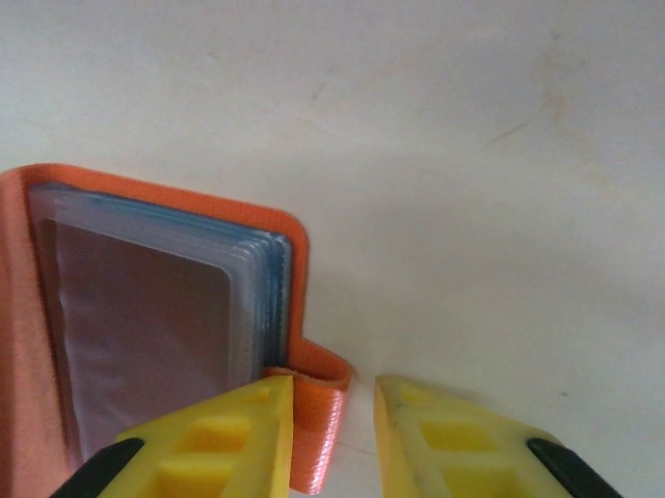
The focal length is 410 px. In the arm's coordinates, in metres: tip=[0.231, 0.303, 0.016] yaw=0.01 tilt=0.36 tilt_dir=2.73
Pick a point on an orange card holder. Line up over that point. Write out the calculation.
Orange card holder: pixel (22, 374)
Where the gripper would land: (336, 394)
Error right in the picture ≈ -0.087 m
Error up in the picture ≈ -0.006 m (measured parallel to the ground, though from here the point appears above the landing spot)
Picture right, in the arm's axes = (cos(yaw), sin(yaw)) = (cos(0.01), sin(0.01)) = (1.000, 0.010)
Picture up, in the arm's axes = (-sin(yaw), cos(yaw)) = (-0.010, 1.000)
Move = error right × picture right + error up × picture up = -0.087 × (1.000, 0.010) + (-0.006) × (-0.010, 1.000) = (-0.087, -0.007) m
New position = tip + move = (0.231, 0.303) + (-0.087, -0.007) = (0.144, 0.296) m
Length of the move = √((-0.087)² + (-0.007)²) = 0.087 m
Lined up already (within 0.02 m)? 0.087 ≥ 0.02, so no
